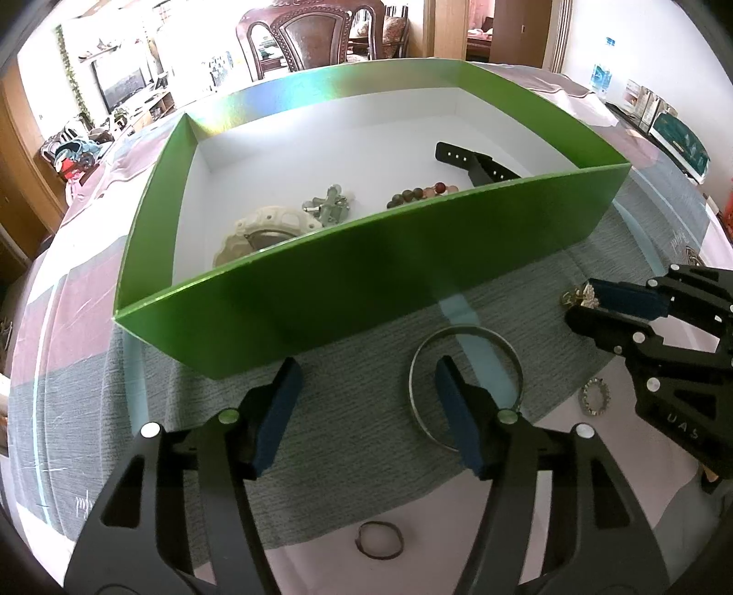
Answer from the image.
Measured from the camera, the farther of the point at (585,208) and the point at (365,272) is the point at (585,208).
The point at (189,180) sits 164 mm from the camera.
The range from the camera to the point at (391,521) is 89 mm.
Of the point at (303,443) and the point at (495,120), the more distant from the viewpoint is the point at (495,120).
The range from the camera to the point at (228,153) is 214 mm.
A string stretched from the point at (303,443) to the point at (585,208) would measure 193 mm.
